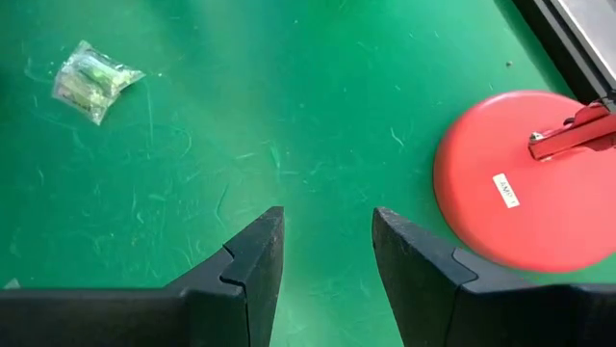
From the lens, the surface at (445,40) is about 299 mm away.
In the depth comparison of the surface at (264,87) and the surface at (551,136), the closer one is the surface at (551,136).
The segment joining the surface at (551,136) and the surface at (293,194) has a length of 193 mm.
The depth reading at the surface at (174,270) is 273 mm.
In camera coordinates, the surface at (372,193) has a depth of 274 mm.
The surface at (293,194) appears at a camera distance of 279 mm.
